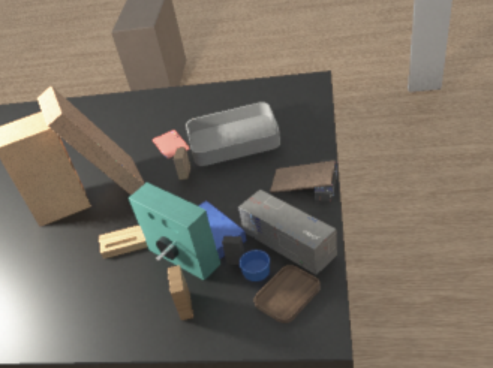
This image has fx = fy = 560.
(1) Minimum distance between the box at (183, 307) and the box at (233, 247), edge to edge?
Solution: 8.2cm
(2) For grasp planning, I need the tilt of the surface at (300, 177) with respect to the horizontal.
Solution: 12°
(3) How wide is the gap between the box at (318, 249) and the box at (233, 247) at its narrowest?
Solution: 4.3cm
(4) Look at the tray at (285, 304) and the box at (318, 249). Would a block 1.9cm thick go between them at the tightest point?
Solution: no
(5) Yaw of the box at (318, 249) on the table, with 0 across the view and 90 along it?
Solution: 44°
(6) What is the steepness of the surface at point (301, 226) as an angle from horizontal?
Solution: 0°
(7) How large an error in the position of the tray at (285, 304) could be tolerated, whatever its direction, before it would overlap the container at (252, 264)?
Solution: 1.4cm
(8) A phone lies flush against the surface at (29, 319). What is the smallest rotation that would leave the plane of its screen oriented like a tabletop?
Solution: 0°
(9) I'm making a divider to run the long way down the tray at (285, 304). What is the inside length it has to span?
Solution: 9.3cm
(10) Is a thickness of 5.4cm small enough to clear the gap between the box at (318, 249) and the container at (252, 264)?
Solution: no
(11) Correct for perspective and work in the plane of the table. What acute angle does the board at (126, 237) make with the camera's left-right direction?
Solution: 13°
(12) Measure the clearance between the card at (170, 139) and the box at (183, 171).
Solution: 4.8cm
